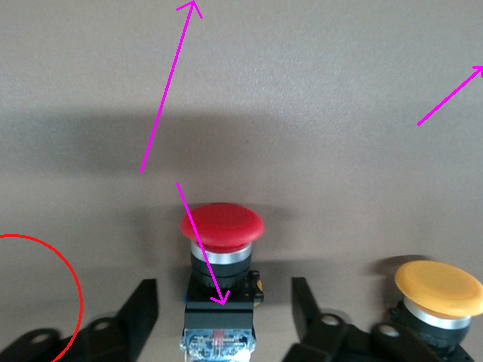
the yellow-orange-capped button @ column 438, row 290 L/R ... Right.
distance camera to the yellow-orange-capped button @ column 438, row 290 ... 13.9cm.
